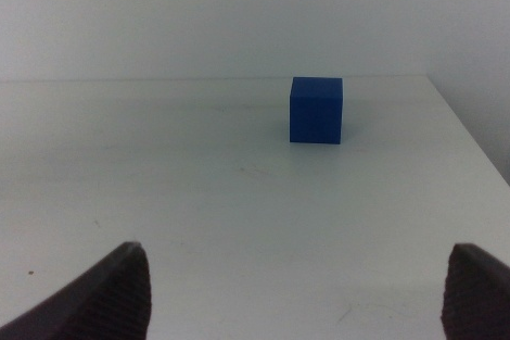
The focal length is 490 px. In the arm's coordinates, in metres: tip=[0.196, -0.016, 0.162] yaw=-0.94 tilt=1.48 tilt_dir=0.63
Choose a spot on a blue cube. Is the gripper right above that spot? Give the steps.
Blue cube: pixel (316, 110)
Where the gripper would land: below the picture
Error right in the picture: about 0.034 m
Error up in the picture: about 0.344 m
Picture right, in the arm's axes = (cos(yaw), sin(yaw)) = (cos(-0.94), sin(-0.94)) = (0.590, -0.808)
Picture up, in the arm's axes = (-sin(yaw), cos(yaw)) = (0.808, 0.590)
Move = error right * picture right + error up * picture up = 0.034 * (0.590, -0.808) + 0.344 * (0.808, 0.590) = (0.298, 0.175) m
Target = tip + move = (0.196, -0.016) + (0.298, 0.175) = (0.494, 0.159) m
Distance to move = sqrt(0.298^2 + 0.175^2) = 0.346 m
Lined up (within 0.02 m)? 0.346 >= 0.02, so no
